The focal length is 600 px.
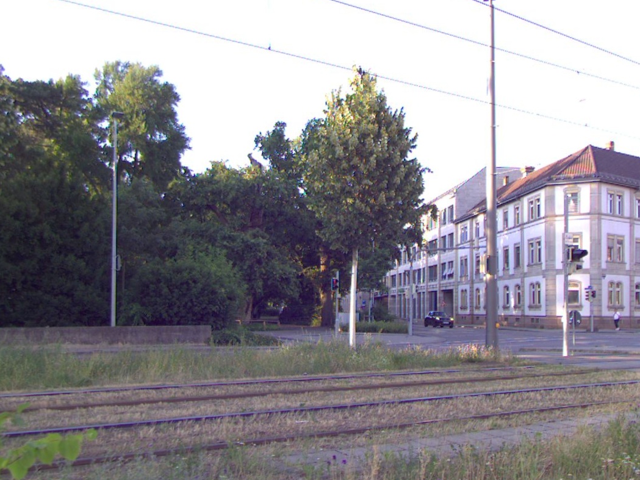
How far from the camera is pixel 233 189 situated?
41.1 metres

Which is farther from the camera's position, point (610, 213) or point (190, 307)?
point (610, 213)

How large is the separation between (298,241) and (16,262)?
3712 centimetres

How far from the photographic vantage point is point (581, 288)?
50340 mm

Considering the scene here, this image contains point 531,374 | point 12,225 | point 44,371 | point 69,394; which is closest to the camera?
point 69,394

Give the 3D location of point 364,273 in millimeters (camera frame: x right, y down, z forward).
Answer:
(3168, 2333, 42836)

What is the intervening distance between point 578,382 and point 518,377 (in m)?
1.08

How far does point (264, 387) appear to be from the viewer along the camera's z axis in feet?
30.7

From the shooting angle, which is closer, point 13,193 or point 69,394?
point 69,394

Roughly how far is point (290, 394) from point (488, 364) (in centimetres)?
626

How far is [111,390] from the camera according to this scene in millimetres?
8841

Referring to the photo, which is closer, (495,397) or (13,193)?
(495,397)

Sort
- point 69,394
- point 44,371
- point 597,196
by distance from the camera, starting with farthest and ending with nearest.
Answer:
point 597,196
point 44,371
point 69,394

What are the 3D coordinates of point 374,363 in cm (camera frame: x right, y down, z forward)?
(121, 268, 1338)

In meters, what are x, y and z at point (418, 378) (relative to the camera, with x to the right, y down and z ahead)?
(1.78, 2.42, 10.76)

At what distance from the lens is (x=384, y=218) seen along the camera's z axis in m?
16.3

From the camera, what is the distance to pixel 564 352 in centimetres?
1683

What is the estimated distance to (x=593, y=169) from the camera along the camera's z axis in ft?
167

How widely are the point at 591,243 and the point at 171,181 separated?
112 feet

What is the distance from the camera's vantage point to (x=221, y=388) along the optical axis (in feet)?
30.5

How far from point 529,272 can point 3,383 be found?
167 ft

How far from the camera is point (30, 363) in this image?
1033cm

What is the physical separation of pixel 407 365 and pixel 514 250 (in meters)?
48.8
